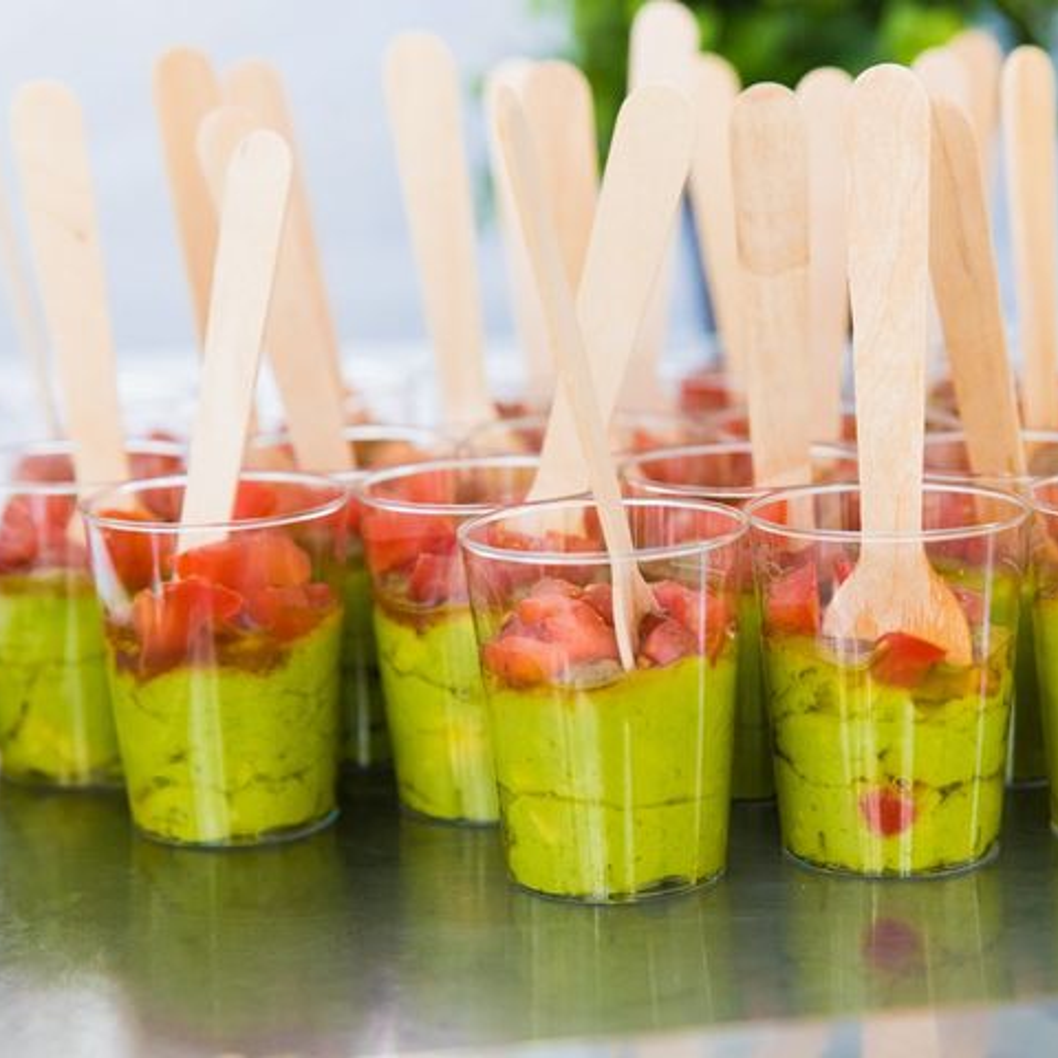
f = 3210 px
Estimate the actual length of the cup with wooden spoon near [605, 649]. -> The longest visible dimension of the cup with wooden spoon near [605, 649] is 0.136 meters.
Edge to edge, how wide is the cup with wooden spoon near [605, 649]? -> For the cup with wooden spoon near [605, 649], the width is 0.041 meters.
The wooden spoon scoop near [893, 366] is how far from the cup with wooden spoon near [605, 649]? -> The straight-line distance between the cup with wooden spoon near [605, 649] and the wooden spoon scoop near [893, 366] is 0.067 meters.
What is the depth value of the cup with wooden spoon near [605, 649]? -> In this image, the depth of the cup with wooden spoon near [605, 649] is roughly 0.532 meters.
